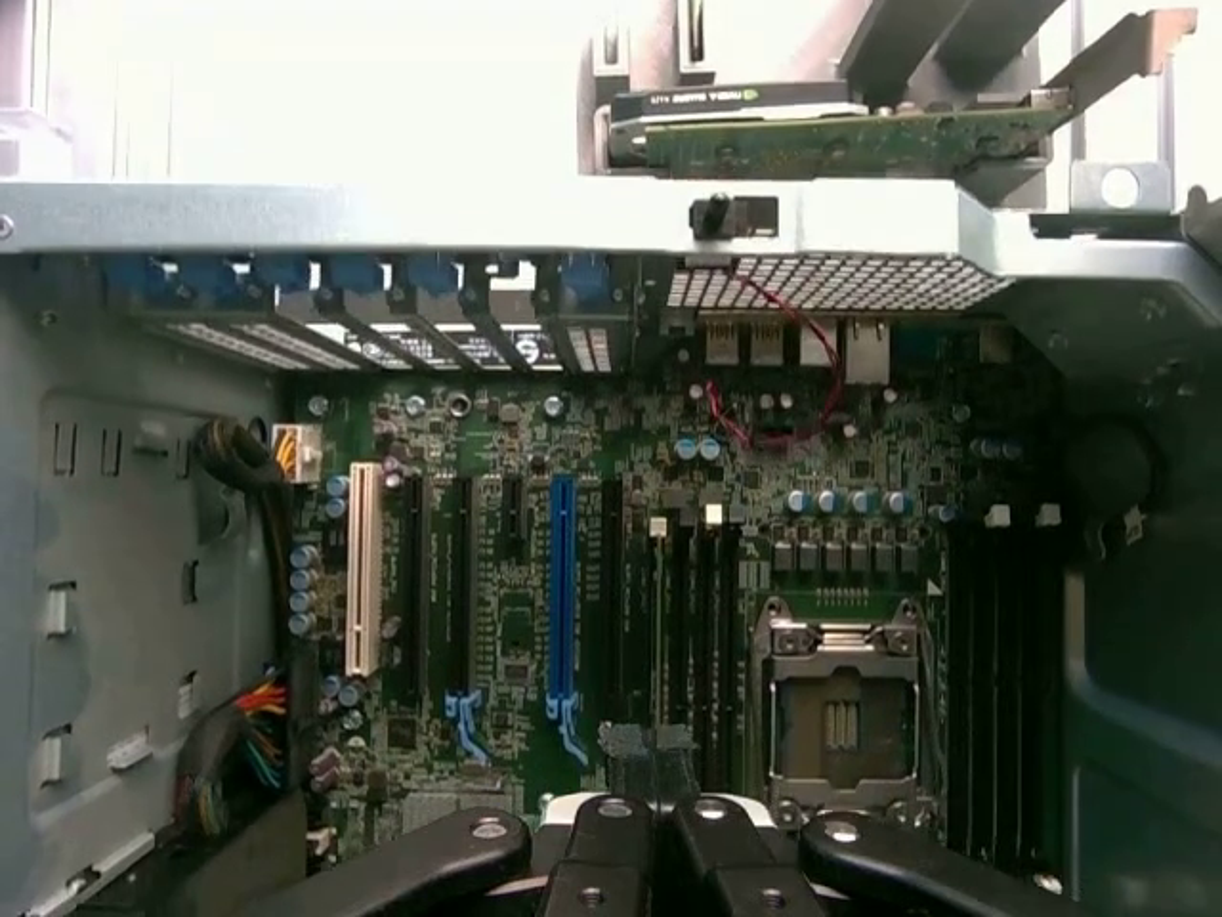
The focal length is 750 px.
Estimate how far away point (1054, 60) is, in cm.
33.9
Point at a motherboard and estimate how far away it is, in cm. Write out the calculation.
Location: (545, 562)
Edges: (292, 620), (945, 566)
Size in the image = sqrt((945 - 292)**2 + (620 - 566)**2) = 655 px
Physical size ~ 27.2 cm
Distance from the camera = focal length * physical size / size in the image = 750 * 27.2 / 655 = 31.1 cm
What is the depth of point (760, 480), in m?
0.315
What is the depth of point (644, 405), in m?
0.319
